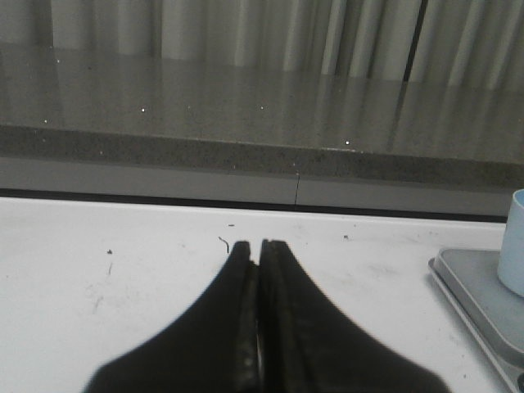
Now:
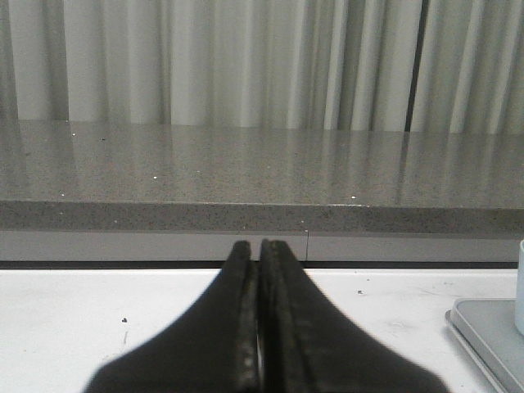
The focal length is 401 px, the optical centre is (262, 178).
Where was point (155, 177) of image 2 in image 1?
[143, 109]
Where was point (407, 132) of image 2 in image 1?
[405, 82]
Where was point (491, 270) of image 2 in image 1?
[476, 222]
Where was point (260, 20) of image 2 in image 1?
out of view
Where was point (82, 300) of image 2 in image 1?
[66, 230]
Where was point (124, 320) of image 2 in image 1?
[110, 252]
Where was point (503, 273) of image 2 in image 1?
[488, 226]
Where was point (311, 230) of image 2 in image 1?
[302, 173]
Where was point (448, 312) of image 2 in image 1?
[432, 260]
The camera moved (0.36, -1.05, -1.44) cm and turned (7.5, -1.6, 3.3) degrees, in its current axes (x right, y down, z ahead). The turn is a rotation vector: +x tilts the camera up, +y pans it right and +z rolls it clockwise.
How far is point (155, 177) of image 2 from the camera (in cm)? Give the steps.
Same point in image 1: (143, 109)
Lens distortion: small
Without the rotation = (143, 109) rotated by (-7.5, 1.6, -3.3) degrees = (154, 169)
Disparity in y = 169 - 177 = -8 px, too small to triangulate
Depth by eye ≈ 63.1 cm
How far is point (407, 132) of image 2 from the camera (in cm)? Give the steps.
Same point in image 1: (405, 82)
Lens distortion: small
Without the rotation = (405, 82) rotated by (-7.5, 1.6, -3.3) degrees = (410, 127)
Disparity in y = 127 - 132 = -5 px, too small to triangulate
Depth by eye ≈ 116.9 cm
